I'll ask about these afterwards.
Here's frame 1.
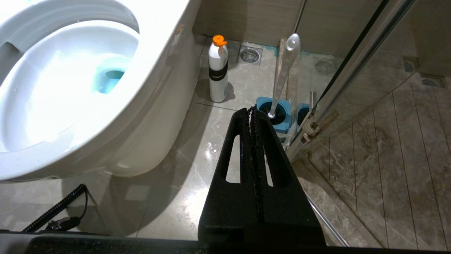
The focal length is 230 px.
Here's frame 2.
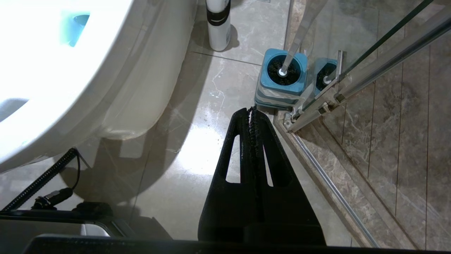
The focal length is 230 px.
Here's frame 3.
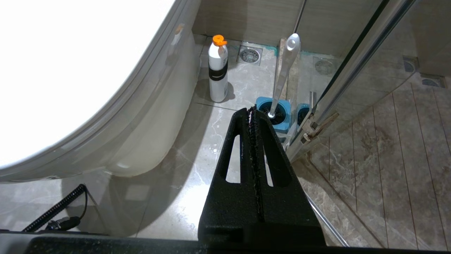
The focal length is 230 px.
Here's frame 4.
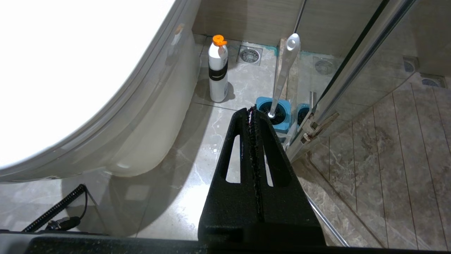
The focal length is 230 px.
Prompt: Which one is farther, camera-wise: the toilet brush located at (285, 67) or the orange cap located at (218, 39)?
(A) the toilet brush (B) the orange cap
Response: (B)

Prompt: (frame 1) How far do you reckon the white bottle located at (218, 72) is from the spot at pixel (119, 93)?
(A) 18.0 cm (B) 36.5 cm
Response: (B)

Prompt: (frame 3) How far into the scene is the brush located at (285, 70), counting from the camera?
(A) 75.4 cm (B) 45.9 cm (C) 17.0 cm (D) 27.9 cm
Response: (B)

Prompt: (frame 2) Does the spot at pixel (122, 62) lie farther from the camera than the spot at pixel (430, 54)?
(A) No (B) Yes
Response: (A)

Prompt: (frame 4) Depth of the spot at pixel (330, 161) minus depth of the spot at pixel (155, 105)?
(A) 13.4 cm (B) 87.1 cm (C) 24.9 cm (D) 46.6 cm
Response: (A)

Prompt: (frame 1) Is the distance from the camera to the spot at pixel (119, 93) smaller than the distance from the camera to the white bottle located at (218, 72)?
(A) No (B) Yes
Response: (B)

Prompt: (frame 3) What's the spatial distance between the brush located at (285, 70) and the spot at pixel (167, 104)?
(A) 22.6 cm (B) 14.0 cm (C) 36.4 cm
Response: (C)

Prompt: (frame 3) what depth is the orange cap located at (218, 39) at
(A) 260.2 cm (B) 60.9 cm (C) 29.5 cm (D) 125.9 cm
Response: (B)

